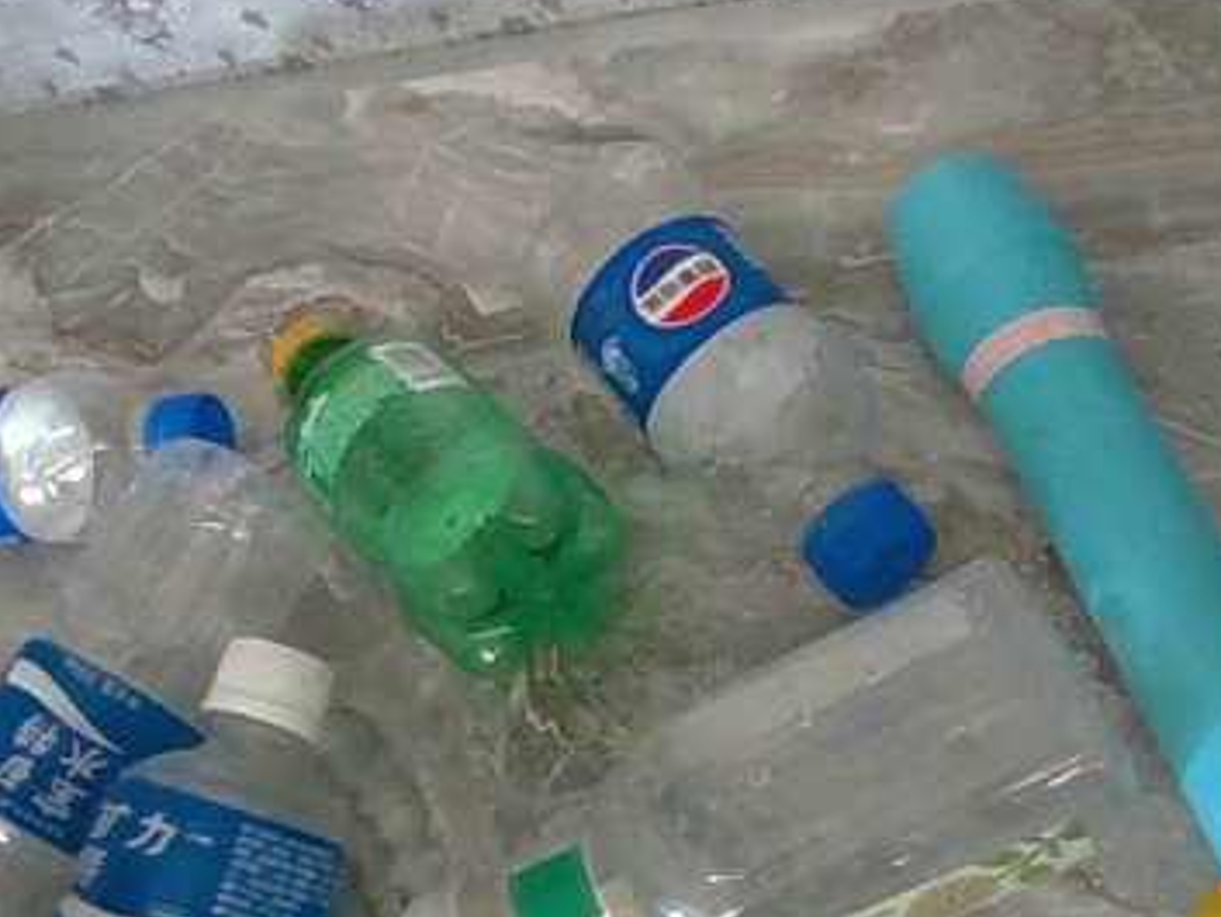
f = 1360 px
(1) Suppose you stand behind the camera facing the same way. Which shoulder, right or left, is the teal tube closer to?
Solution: right
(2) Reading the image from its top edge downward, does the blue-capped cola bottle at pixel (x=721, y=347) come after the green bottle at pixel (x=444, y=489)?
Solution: no
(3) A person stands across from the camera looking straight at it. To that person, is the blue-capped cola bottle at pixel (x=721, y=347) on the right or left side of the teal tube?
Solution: right
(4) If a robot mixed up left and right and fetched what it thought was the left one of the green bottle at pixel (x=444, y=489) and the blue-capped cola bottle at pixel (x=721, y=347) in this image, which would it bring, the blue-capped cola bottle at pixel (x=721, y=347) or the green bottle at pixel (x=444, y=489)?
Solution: the blue-capped cola bottle
